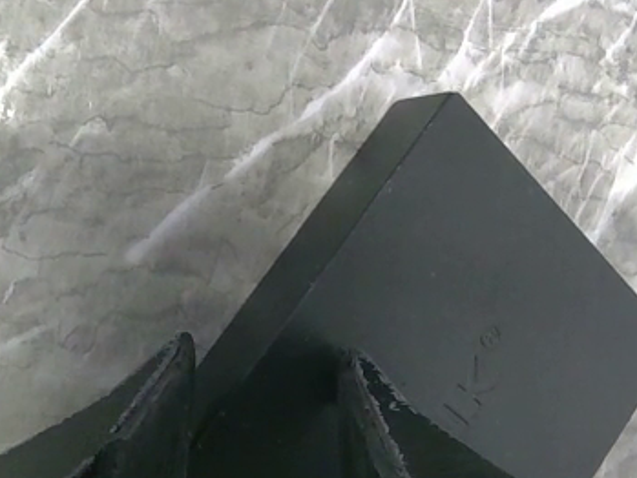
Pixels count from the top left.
Along the tool's pointing axis, how far past the tip is the switch near column 480, row 290?
a: 2 centimeters
b: 4 centimeters
c: 9 centimeters
d: 21 centimeters
-> a
To center the gripper on the switch near column 480, row 290, go left or right?
a: left
b: right
-> b
